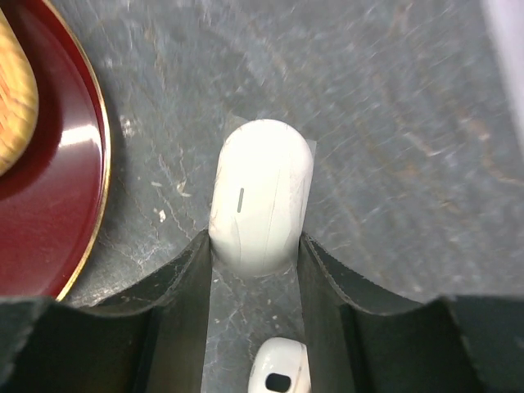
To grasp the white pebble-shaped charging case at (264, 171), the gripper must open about 3.8 cm.
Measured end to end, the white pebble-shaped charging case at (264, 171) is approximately 6.4 cm.
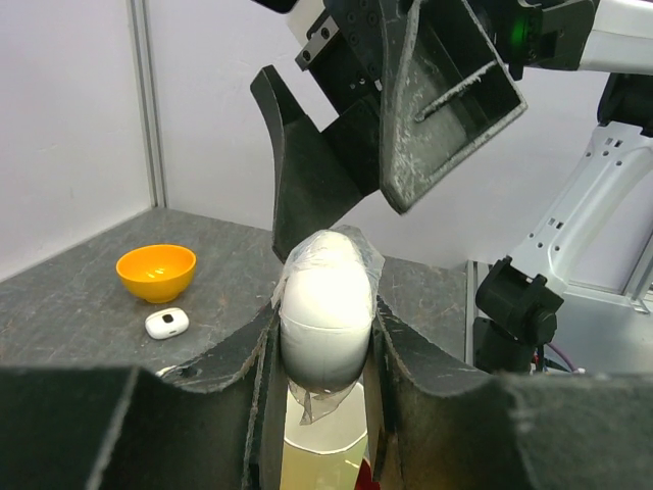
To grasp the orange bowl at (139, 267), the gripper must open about 10.5 cm.
